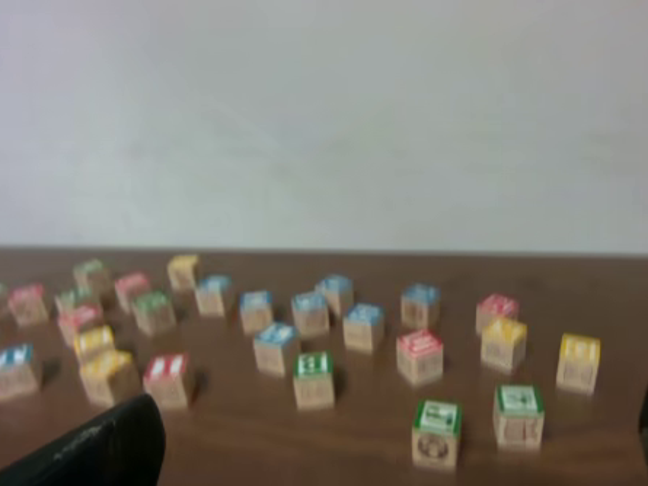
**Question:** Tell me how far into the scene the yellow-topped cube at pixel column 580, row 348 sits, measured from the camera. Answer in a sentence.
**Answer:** That's 15.2 inches.

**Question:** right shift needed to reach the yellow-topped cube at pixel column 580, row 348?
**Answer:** yes

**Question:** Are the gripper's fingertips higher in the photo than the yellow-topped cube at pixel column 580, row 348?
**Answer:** No.

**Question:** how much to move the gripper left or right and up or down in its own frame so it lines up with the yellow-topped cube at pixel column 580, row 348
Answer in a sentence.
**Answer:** The sideways and vertical offset from the gripper's axis to the yellow-topped cube at pixel column 580, row 348 is 6.1 inches right and 6.1 inches down.

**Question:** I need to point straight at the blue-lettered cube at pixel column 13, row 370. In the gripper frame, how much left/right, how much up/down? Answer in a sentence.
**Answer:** It's 12.5 inches left and 7.0 inches down in the gripper's frame.

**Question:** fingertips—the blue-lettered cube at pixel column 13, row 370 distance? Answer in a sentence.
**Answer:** Distance is 17.3 inches.

